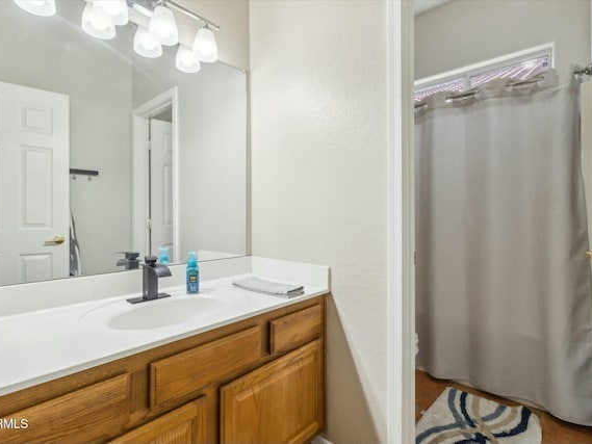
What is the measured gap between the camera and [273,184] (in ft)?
5.50

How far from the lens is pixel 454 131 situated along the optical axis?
6.98ft

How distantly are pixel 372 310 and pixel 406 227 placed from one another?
372 millimetres

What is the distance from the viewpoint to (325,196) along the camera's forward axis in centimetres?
147

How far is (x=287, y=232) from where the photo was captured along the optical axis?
161 centimetres

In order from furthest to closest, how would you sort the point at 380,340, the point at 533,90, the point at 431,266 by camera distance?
the point at 431,266
the point at 533,90
the point at 380,340

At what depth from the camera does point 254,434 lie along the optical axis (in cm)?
111

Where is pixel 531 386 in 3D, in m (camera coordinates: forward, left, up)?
(1.88, -1.34, -0.94)

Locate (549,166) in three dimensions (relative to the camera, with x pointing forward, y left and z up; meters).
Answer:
(1.82, -1.40, 0.30)

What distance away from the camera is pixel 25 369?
0.67 m

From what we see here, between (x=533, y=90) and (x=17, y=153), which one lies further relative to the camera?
(x=533, y=90)

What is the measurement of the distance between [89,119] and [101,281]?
25.2 inches

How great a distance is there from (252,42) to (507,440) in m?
2.43

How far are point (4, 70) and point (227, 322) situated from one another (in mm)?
1129

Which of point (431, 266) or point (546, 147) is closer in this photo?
point (546, 147)

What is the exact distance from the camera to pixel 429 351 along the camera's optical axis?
2.24m

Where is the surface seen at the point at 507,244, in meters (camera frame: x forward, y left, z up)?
(1.95, -1.25, -0.14)

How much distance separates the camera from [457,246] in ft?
6.93

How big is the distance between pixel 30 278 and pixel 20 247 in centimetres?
11

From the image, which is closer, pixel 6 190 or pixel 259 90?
pixel 6 190

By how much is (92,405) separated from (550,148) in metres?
2.31

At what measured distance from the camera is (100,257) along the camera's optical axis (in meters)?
1.25

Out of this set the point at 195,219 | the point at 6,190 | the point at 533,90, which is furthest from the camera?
the point at 533,90
